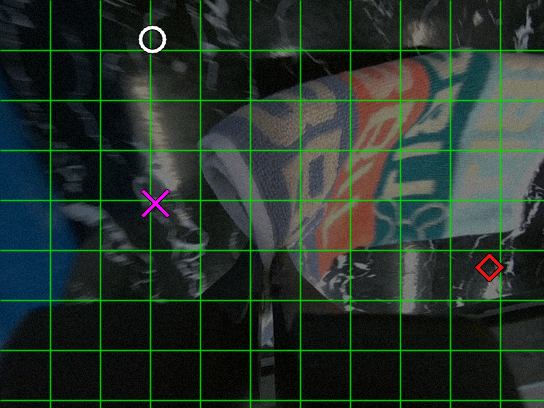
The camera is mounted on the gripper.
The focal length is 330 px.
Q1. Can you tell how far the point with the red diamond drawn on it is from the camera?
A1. 311mm

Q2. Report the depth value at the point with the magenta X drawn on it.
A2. 237mm

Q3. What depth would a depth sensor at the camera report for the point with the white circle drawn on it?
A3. 190mm

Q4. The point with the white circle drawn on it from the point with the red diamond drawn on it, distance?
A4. 338mm

